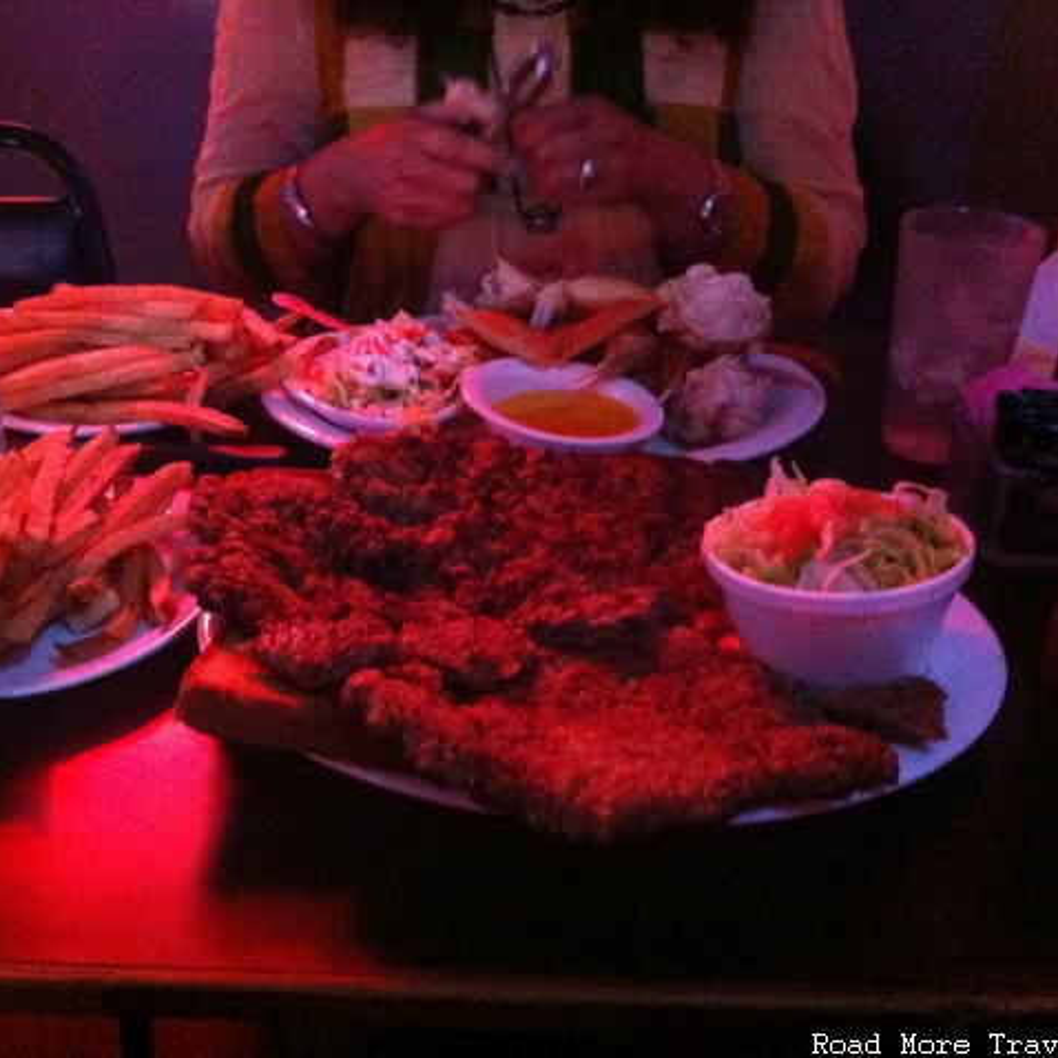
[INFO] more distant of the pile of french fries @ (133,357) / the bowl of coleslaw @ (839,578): The pile of french fries.
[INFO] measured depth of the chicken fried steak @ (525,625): 29.0 inches.
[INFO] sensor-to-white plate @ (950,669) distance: 29.3 inches.
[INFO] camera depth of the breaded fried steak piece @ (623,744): 26.2 inches.
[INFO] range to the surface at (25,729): 29.3 inches.
